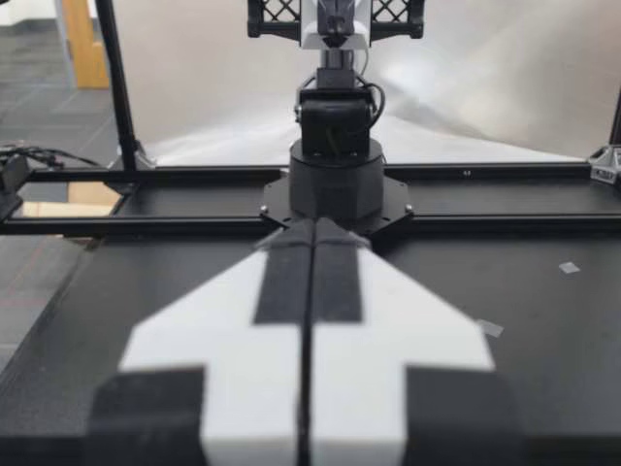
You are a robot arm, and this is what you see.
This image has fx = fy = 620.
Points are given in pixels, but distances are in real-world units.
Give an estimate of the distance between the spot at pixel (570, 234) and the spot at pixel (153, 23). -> 70.1 cm
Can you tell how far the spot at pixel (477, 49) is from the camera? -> 101.9 cm
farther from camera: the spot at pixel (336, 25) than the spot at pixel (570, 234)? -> No
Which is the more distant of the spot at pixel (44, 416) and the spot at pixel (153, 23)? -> The spot at pixel (153, 23)
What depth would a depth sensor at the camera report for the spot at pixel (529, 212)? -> 88.8 cm
